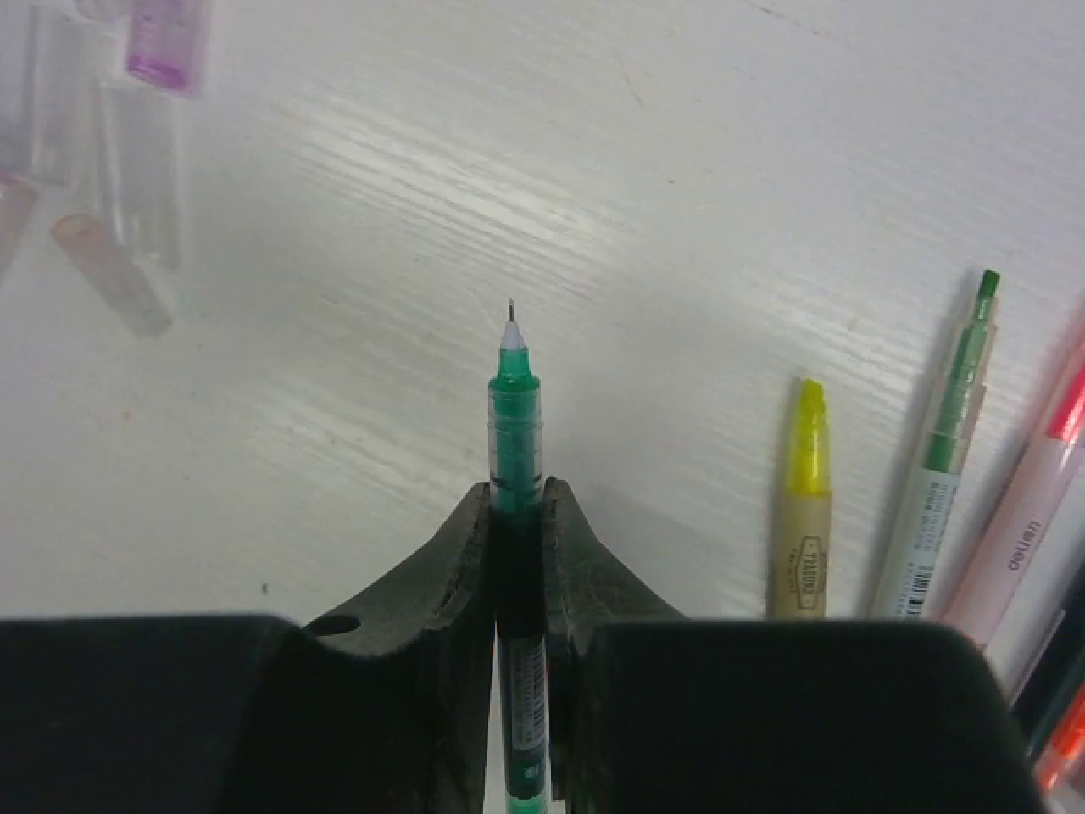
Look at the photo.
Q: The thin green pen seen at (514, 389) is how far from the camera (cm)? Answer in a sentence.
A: Along the camera's viewing axis, the thin green pen seen at (514, 389) is 11.8 cm out.
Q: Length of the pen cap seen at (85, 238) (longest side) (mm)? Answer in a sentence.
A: The estimated length of the pen cap seen at (85, 238) is 38 mm.
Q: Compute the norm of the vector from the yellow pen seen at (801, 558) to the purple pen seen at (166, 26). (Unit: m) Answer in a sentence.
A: The Euclidean distance from the yellow pen seen at (801, 558) to the purple pen seen at (166, 26) measures 0.199 m.
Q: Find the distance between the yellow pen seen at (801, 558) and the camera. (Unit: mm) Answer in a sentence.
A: From the lens, the yellow pen seen at (801, 558) is about 155 mm away.
